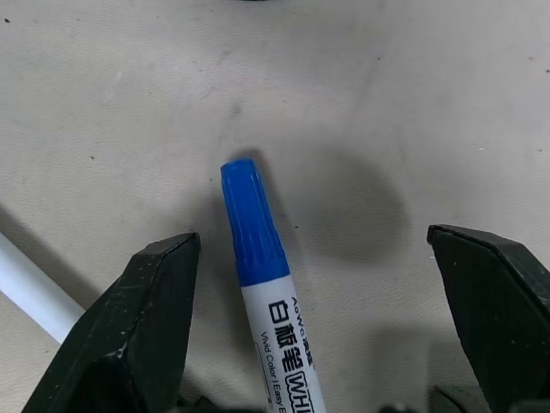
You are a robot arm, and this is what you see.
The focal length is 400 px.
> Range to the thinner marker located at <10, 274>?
About 4.0 inches.
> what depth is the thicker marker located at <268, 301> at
About 4.0 inches.
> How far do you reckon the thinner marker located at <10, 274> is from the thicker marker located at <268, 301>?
About 2.6 inches.
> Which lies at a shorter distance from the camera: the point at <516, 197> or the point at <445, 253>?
The point at <445, 253>.
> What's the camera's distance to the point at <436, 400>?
About 4.4 inches.
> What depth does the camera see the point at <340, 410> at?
About 4.3 inches.
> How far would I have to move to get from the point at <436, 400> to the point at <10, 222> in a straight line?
About 5.0 inches.
